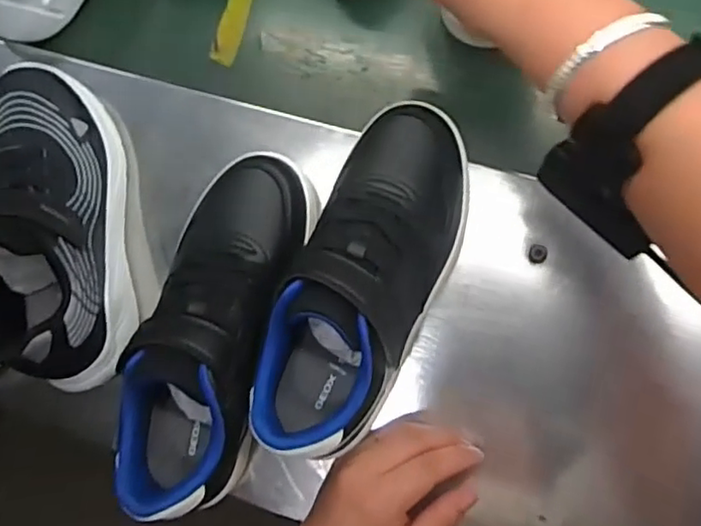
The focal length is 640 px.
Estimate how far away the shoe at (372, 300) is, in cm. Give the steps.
Edges: (446, 113), (275, 454)
Actual size across the view ≈ 22.7 cm
Size in pixels = √((446 − 275)² + (454 − 113)²) = 381 px
Distance from the camera = focal length × actual size ÷ size in pixels = 640 × 22.7 ÷ 381 = 38.1 cm
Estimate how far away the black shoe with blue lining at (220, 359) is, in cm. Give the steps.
Edges: (248, 155), (157, 520)
Actual size across the view ≈ 23.2 cm
Size in pixels = √((248 − 157)² + (520 − 155)²) = 376 px
Distance from the camera = focal length × actual size ÷ size in pixels = 640 × 23.2 ÷ 376 = 39.5 cm
